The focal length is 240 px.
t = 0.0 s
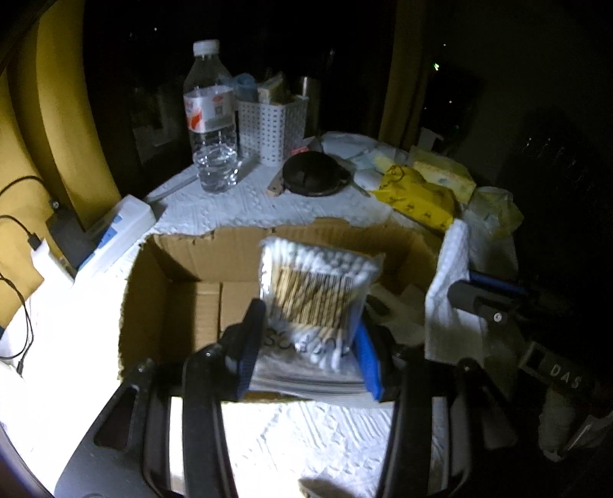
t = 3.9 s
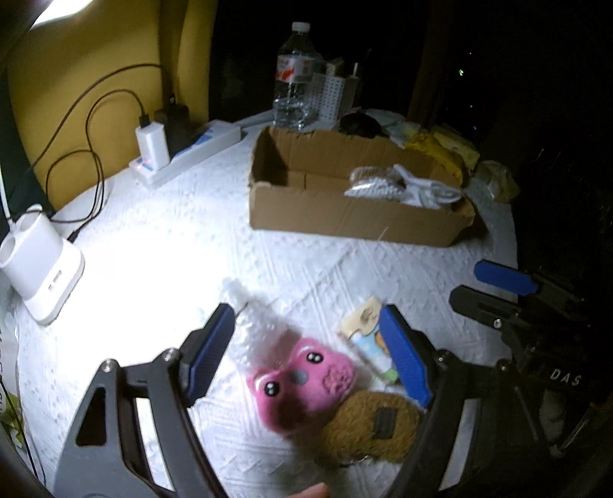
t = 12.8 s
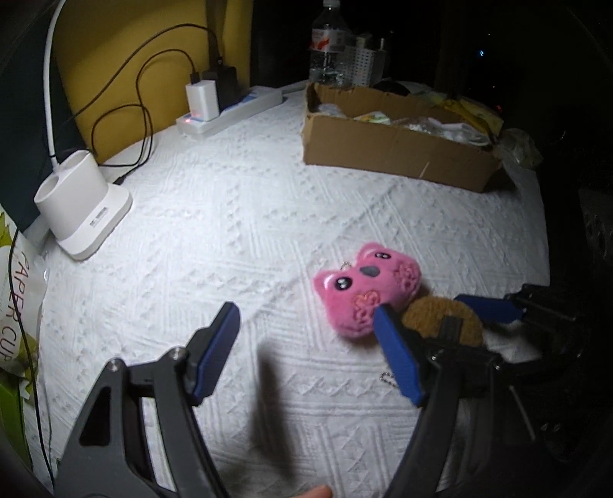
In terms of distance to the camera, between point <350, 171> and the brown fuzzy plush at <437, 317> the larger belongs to point <350, 171>.
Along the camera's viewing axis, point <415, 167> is 25 cm out.
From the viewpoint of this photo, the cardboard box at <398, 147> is 22 cm away.
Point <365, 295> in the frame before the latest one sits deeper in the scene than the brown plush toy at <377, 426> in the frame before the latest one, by 10 cm.
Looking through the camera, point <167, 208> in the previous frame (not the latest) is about 25 cm away.
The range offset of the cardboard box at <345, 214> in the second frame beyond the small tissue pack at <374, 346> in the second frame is 6 cm.
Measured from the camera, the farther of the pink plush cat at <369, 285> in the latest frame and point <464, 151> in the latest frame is point <464, 151> in the latest frame.
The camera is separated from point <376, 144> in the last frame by 22 cm.
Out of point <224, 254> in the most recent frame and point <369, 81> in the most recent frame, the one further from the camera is point <369, 81> in the most recent frame.
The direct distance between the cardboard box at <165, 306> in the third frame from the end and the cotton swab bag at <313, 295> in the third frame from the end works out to 17 cm.
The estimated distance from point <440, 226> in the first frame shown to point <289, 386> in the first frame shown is 31 cm.
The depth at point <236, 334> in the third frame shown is 11 cm.
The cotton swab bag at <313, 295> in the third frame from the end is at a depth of 11 cm.
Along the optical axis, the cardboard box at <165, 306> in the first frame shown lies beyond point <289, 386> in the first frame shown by 10 cm.
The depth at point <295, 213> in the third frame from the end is 32 cm.
